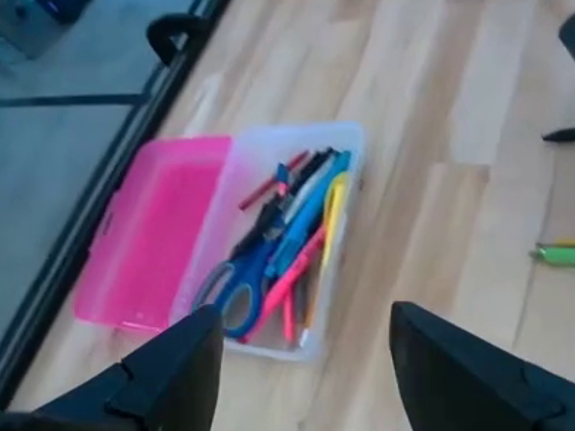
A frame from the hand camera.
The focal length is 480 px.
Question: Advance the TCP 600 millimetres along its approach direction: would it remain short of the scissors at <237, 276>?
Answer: no

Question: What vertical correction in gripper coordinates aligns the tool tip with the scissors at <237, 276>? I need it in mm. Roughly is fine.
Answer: down 110 millimetres

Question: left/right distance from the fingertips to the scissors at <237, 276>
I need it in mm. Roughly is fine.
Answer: left 35 millimetres

